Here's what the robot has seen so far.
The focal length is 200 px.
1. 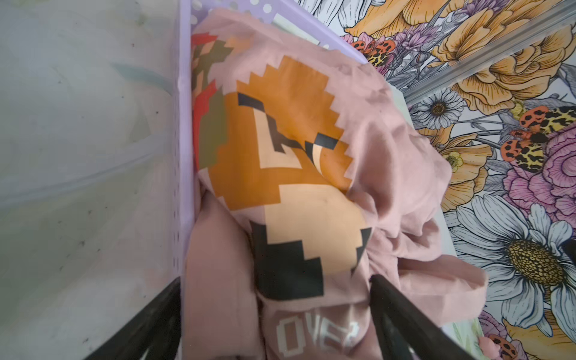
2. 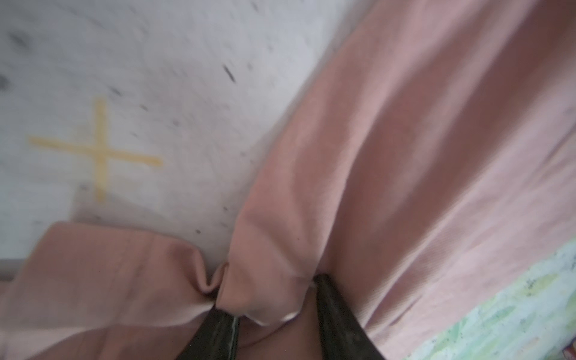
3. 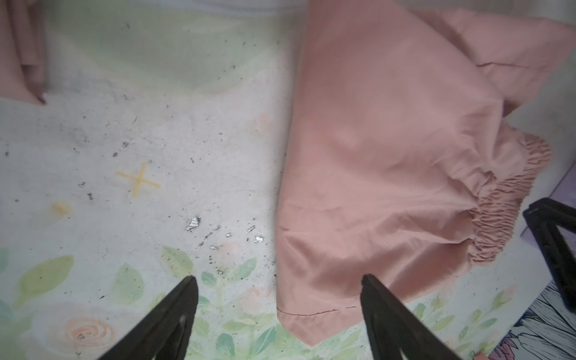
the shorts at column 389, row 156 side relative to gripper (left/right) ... right
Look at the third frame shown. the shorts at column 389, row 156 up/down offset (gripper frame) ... 3 centimetres up
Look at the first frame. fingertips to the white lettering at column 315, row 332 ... 2 centimetres
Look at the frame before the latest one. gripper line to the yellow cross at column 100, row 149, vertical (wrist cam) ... 7 centimetres up
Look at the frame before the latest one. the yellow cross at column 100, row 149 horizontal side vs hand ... left
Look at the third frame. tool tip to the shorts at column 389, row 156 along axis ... 9 centimetres
